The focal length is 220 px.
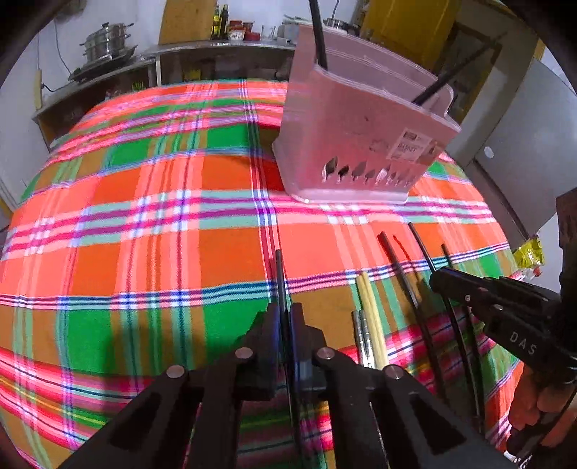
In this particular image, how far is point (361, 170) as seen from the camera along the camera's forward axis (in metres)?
0.171

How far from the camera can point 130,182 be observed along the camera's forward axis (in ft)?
0.519

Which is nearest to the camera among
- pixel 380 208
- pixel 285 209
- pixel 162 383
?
pixel 162 383

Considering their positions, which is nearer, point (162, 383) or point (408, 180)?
point (162, 383)

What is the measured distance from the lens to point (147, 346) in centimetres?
10.6

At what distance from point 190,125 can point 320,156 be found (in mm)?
165

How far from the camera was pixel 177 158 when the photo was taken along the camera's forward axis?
0.588ft

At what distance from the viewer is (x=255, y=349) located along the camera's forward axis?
8.3 cm

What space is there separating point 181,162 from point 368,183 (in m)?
0.174

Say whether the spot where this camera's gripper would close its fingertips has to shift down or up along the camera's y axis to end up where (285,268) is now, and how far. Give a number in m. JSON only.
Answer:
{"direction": "up", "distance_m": 0.024}

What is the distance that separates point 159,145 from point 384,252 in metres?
0.243

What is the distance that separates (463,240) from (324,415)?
250 mm

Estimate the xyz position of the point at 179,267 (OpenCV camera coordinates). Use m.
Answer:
(-0.070, 0.010, 0.134)

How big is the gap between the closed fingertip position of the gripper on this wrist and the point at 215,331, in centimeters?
4.4

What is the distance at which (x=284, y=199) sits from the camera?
18.2cm

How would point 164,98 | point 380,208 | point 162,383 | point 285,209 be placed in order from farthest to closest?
point 164,98 > point 380,208 > point 285,209 > point 162,383

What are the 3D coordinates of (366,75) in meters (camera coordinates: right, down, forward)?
(0.063, -0.140, 0.125)

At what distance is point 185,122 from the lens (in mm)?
211

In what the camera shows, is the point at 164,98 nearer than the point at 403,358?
No

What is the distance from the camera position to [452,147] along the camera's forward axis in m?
2.053

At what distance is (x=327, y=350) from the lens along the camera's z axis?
7.9 cm

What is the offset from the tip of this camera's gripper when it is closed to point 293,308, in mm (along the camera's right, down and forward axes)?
(4, -6, -17)

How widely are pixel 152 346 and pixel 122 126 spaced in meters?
0.282

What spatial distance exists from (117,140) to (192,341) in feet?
0.820

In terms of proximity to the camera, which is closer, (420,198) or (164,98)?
(420,198)

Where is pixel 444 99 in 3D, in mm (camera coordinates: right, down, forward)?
(158, -153, 138)

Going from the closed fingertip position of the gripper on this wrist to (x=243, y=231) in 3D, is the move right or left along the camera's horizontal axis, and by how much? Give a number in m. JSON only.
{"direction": "left", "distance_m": 0.030}
